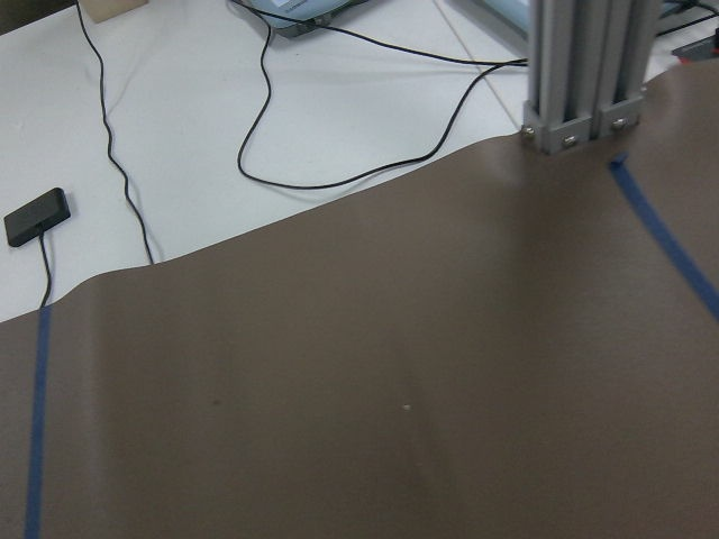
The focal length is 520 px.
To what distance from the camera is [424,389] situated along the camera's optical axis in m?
0.29

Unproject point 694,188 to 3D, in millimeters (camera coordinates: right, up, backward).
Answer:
(202, 51, -314)

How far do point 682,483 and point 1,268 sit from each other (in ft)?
2.12

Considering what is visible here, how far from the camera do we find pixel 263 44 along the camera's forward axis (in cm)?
67.1

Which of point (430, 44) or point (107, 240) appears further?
point (430, 44)

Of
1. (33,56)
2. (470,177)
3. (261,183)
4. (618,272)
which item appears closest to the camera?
(618,272)

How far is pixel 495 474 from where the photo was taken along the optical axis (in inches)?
10.08

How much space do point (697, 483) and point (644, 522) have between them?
0.03 meters

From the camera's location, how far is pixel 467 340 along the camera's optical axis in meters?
0.29

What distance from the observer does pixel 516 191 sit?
0.34 metres

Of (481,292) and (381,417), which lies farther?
(481,292)

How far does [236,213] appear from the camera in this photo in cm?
53.3

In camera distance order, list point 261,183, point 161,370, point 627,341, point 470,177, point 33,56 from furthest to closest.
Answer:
point 33,56 → point 261,183 → point 470,177 → point 161,370 → point 627,341

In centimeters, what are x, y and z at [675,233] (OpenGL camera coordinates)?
(18.3, 2.2, -30.2)

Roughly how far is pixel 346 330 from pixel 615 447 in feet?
0.51

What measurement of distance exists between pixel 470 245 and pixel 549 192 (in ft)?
0.21

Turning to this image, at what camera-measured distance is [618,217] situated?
1.032 feet

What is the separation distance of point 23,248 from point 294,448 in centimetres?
46.8

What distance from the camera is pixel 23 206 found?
0.61m

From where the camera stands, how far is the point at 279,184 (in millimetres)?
538

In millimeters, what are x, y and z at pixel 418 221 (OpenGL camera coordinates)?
(39, 33, -345)

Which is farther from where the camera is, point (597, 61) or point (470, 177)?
point (470, 177)

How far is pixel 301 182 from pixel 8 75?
568 mm
